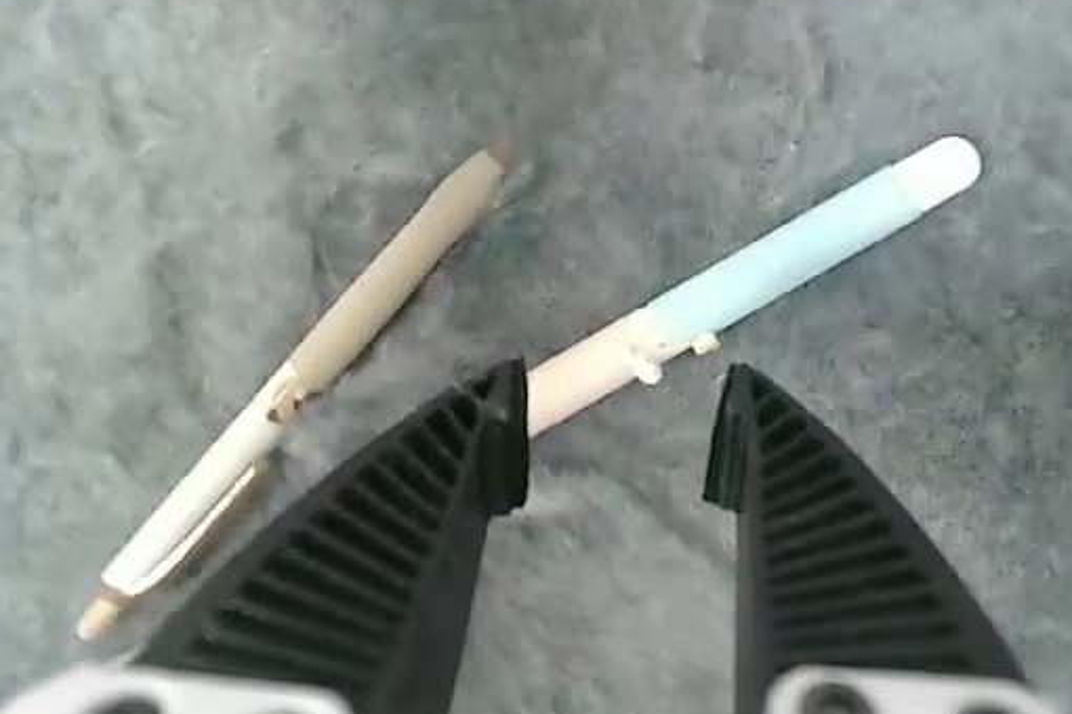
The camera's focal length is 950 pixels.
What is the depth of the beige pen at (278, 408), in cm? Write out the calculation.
Real span ≈ 15.0 cm
Endpoints: (80, 637), (505, 148)
Span in pixels = sqrt((505 - 80)^2 + (637 - 148)^2) = 648 px
Distance from the camera = focal length * real span / span in pixels = 950 * 15.0 / 648 = 22.0 cm
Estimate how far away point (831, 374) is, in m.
0.191
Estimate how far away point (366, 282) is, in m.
0.212
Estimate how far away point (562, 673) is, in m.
0.196
